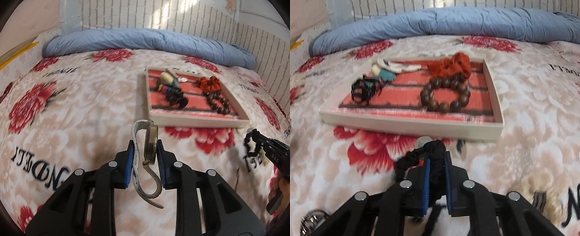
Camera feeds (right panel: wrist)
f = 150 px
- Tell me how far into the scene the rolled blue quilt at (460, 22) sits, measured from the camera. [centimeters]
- About 62.9cm.
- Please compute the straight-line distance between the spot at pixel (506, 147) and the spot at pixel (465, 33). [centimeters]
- About 66.6cm.
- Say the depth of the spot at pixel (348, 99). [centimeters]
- About 30.3cm.
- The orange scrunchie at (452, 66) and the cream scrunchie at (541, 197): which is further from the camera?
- The orange scrunchie.
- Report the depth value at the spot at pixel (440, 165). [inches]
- About 4.1in.
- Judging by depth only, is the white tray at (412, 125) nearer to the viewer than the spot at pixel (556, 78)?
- Yes.
